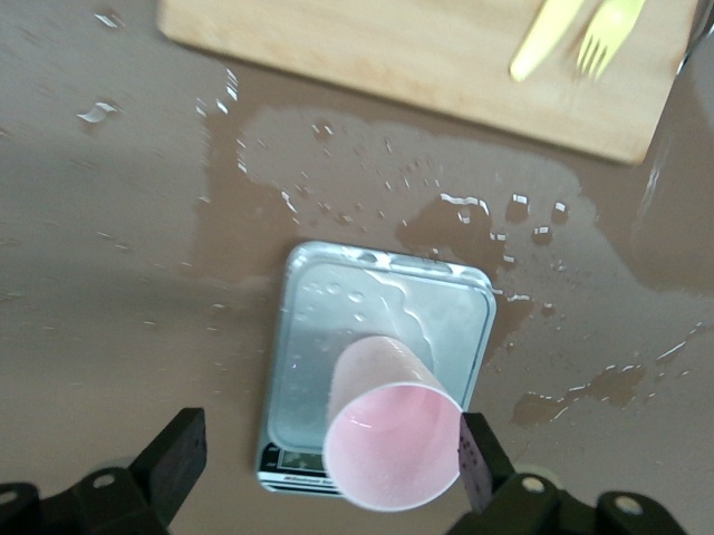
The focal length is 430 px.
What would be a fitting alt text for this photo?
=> A pink cup lies tipped over on a small scale on a wet surface, near a wooden board with toy-like cutlery.
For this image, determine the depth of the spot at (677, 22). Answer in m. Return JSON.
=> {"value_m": 0.279}
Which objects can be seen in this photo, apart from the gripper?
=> Cup, digital scale, wooden board, yellow-green fork and knife, spilled liquid
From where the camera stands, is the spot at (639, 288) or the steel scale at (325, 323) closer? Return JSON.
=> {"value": "steel scale at (325, 323)"}
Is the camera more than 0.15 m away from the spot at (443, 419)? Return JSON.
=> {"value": true}
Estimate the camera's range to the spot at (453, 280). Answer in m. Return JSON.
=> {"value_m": 0.292}
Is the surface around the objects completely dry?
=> No, there are puddles and droplets of liquid on it.
